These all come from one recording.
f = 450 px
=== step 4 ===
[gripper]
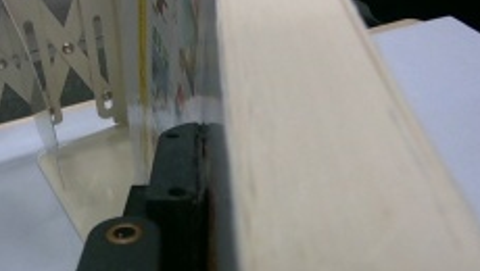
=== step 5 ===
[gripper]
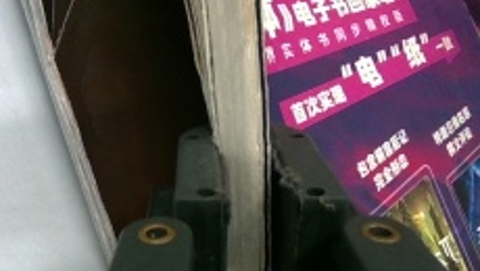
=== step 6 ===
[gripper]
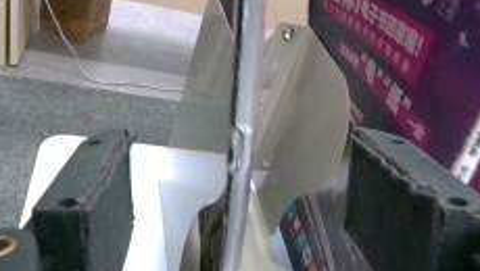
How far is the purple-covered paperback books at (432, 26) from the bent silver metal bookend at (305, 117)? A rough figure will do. around 146mm
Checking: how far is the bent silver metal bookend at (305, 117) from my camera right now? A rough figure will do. around 311mm
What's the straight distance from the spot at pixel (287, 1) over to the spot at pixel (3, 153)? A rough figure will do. around 993mm
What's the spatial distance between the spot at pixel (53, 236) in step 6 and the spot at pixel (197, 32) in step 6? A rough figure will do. around 2208mm
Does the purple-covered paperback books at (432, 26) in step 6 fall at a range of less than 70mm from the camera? no
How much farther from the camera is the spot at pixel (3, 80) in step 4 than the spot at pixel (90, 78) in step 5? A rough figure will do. 206mm
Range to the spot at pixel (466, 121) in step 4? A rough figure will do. around 475mm
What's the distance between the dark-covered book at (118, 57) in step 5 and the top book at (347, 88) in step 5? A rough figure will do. around 85mm
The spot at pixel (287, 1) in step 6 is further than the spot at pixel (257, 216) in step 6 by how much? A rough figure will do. around 1122mm
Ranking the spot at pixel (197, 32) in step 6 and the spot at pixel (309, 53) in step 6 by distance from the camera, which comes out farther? the spot at pixel (197, 32) in step 6
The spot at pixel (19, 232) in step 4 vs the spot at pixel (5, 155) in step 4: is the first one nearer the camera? yes
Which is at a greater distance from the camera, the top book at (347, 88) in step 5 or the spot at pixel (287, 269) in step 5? the top book at (347, 88) in step 5
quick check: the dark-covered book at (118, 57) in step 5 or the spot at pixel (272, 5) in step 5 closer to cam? the dark-covered book at (118, 57) in step 5
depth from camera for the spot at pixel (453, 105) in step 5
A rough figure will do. around 208mm
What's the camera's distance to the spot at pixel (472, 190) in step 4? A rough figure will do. around 408mm
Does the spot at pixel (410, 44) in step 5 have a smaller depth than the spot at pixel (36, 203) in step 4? yes
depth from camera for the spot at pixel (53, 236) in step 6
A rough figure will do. around 68mm
